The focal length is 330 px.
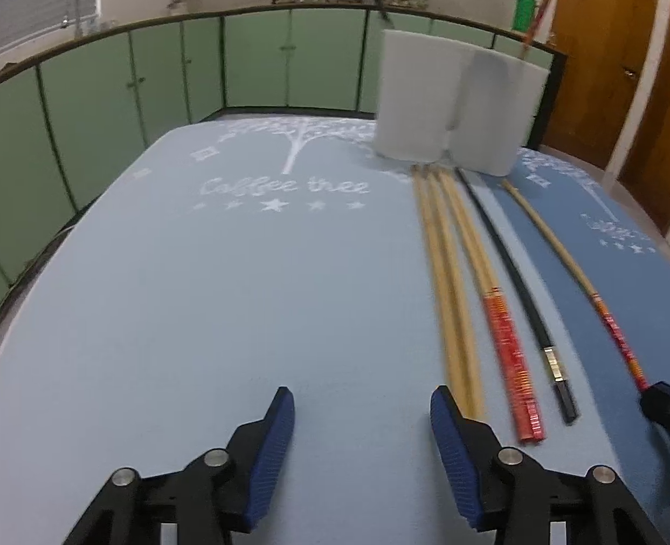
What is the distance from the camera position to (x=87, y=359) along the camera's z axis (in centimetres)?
13.0

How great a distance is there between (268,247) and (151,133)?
65.11 inches

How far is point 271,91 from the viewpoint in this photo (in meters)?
1.939

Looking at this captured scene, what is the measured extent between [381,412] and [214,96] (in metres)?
2.320

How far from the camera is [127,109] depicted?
116.2 centimetres

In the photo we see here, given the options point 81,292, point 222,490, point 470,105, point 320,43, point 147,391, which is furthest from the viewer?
point 320,43

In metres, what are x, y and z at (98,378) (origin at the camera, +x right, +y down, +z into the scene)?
(-0.116, 0.047, 0.124)

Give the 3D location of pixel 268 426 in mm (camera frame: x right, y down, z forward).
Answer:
(-20, 44, 88)

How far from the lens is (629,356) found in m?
0.138

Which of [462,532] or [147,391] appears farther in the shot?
[147,391]

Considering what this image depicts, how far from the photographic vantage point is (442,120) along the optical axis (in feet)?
0.860

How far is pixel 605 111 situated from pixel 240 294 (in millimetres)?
3039

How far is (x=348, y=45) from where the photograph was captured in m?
1.645

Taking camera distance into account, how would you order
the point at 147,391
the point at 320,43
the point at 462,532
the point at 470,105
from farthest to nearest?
the point at 320,43
the point at 470,105
the point at 147,391
the point at 462,532

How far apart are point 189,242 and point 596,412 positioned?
25.2 centimetres

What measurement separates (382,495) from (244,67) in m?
2.357

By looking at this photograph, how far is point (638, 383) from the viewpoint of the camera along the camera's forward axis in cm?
12.4

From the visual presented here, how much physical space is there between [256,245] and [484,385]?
0.145m

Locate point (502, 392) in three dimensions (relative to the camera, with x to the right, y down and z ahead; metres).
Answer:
(0.075, 0.053, 0.127)

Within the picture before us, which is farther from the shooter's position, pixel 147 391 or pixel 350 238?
pixel 350 238

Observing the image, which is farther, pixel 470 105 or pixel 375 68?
pixel 375 68

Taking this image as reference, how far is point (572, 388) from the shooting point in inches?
5.00

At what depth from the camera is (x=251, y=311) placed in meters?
0.157
